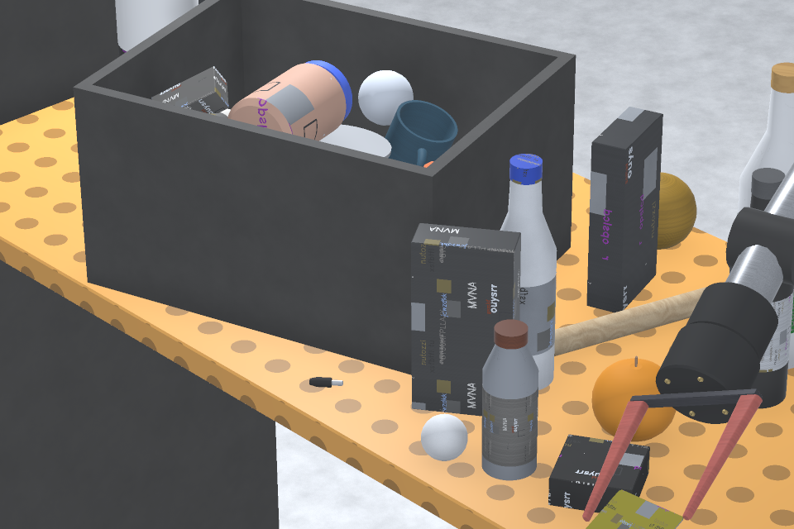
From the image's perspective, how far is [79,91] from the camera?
2.65m

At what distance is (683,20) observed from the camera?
544.2 centimetres

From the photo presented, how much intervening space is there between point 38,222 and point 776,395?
0.82m

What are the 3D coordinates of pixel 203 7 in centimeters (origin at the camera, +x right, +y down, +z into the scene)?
(-20.1, -26.7, 281.6)

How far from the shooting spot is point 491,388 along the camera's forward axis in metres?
2.40

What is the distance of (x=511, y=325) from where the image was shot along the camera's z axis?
2.39 m

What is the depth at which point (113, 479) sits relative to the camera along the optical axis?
11.198 ft

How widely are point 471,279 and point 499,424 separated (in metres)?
0.14

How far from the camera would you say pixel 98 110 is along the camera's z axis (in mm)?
2649

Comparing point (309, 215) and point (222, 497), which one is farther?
point (222, 497)

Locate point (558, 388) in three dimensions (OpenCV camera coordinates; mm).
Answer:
(154, 118, 2574)

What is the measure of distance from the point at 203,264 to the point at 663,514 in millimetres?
705

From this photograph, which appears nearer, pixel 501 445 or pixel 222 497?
pixel 501 445

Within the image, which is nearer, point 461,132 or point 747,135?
point 461,132

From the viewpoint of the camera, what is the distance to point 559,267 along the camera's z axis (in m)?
2.78

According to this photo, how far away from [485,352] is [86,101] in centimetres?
48.0

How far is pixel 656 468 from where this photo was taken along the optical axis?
2454 mm
